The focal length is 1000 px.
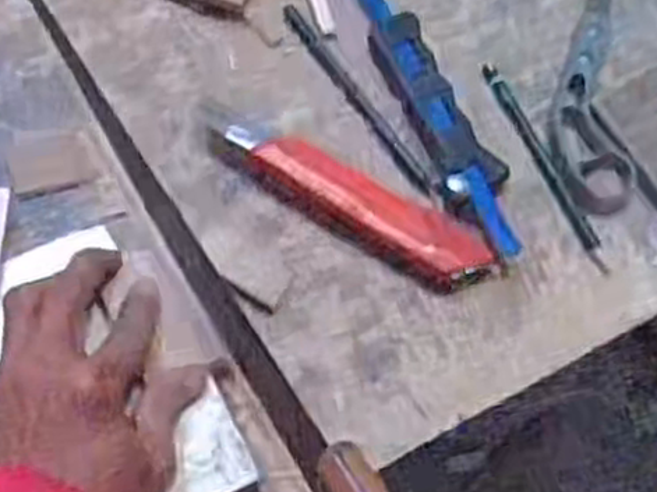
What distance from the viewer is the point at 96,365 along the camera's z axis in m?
0.409

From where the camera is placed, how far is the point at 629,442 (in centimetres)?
130.9

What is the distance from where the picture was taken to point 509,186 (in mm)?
566

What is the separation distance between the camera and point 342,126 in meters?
0.568

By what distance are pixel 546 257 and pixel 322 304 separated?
0.406ft

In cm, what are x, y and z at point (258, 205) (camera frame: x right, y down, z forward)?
(-3.9, -2.2, 54.9)

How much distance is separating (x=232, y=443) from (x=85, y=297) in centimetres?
10.0

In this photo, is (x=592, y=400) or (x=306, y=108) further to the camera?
(x=592, y=400)

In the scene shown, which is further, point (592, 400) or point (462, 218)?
point (592, 400)

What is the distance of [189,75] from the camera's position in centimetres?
57.7

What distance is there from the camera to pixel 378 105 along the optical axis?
575 millimetres

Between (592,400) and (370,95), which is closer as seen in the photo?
(370,95)

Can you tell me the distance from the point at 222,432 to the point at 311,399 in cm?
5.3

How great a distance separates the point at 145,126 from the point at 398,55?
151mm

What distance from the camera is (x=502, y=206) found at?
1.849ft

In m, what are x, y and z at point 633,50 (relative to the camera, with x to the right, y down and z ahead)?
(0.171, -0.111, 0.606)

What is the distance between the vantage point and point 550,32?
0.610 metres

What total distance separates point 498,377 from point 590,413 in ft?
2.720

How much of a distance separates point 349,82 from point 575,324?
7.14 inches

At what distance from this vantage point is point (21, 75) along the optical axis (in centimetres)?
56.8

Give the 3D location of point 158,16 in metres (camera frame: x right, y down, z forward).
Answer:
(-0.102, -0.137, 0.592)
